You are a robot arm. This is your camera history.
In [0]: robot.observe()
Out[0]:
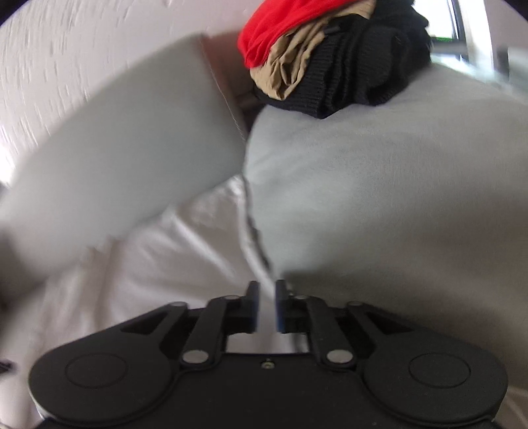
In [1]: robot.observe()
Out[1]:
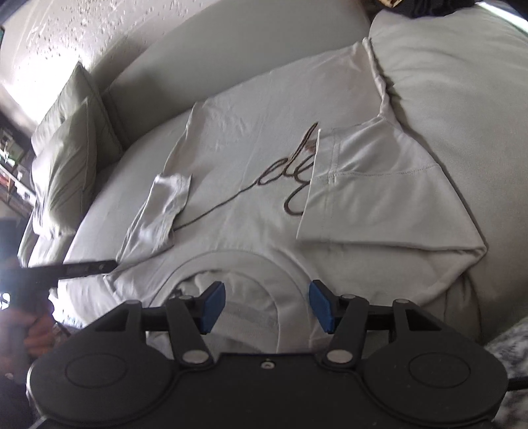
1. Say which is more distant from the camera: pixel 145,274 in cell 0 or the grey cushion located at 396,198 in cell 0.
pixel 145,274 in cell 0
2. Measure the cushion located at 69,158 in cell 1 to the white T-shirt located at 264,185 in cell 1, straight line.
83.9 centimetres
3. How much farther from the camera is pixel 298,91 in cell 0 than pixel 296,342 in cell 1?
6.8 centimetres
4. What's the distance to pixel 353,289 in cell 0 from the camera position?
12.4 centimetres
